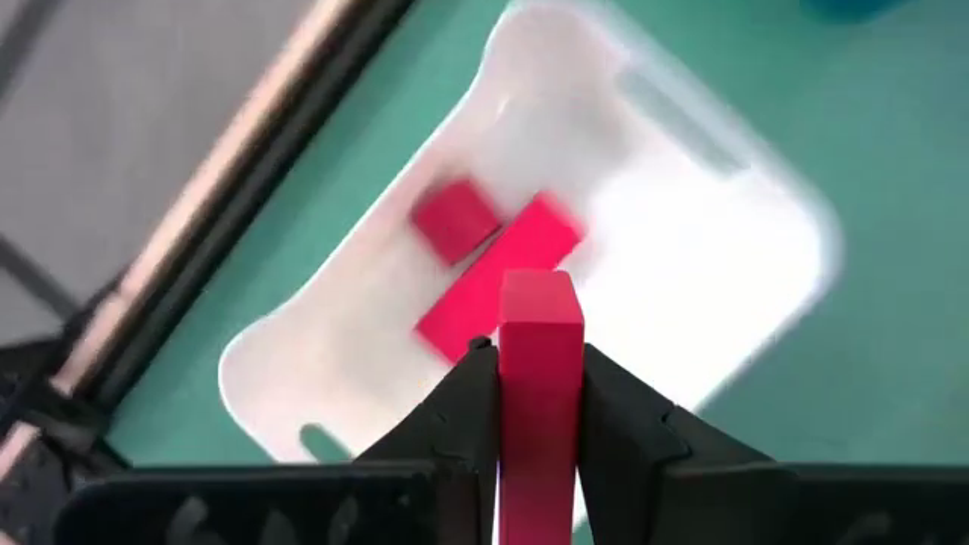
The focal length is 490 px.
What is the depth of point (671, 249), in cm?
23.0
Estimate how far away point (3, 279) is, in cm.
118.7
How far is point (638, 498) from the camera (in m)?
0.062
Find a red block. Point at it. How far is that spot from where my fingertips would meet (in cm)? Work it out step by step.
Where the fingertips would meet: at (534, 362), depth ≈ 11.0 cm
Red block: at (539, 236), depth ≈ 21.9 cm
Ahead = object depth − fingertip depth = 21.9 − 11.0 = 10.9 cm
Right of the fingertips ≈ 1.3 cm
Down from the fingertips ≈ -3.7 cm
Total distance = √(ahead² + right² + down²) = √(10.9² + 1.3² + (-3.7)²) = 11.6 cm
